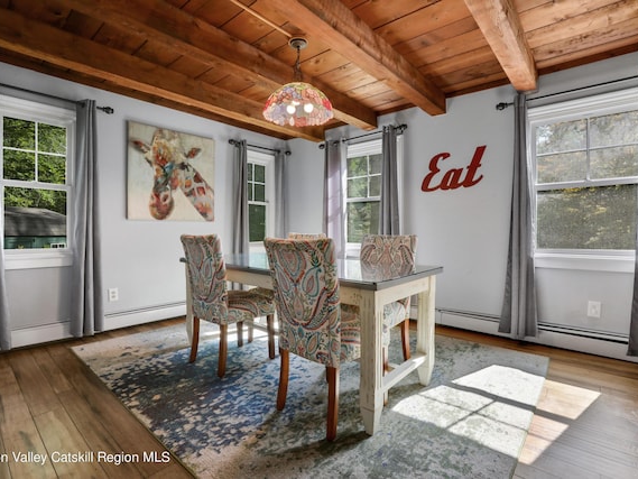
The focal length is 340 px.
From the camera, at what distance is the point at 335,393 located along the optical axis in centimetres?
163

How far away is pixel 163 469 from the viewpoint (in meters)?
1.43

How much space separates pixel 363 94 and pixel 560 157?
1.93m

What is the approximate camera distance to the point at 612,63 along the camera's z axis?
8.78 ft

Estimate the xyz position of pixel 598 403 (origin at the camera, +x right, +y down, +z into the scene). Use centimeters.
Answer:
(163, 95, 196)

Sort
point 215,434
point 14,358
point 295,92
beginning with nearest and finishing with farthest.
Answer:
1. point 215,434
2. point 295,92
3. point 14,358

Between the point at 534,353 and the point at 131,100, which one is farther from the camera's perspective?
the point at 131,100

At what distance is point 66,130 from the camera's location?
3175mm

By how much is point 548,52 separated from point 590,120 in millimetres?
698

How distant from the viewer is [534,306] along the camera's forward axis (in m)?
2.94

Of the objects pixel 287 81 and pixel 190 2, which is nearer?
pixel 190 2

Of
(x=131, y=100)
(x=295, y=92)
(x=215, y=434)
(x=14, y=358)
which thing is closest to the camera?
(x=215, y=434)

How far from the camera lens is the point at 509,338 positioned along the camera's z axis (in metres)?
3.11

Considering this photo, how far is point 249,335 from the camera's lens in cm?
303

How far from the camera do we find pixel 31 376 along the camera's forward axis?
231 centimetres

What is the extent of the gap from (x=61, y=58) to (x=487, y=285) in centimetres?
398

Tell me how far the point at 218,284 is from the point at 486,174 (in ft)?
8.88

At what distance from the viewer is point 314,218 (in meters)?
4.76

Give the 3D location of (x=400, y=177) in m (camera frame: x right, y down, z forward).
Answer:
(0.94, -0.70, 3.84)

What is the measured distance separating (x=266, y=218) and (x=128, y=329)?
226cm

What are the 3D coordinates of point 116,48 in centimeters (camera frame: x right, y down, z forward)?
(-160, -150, 265)

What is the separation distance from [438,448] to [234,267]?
62.5 inches
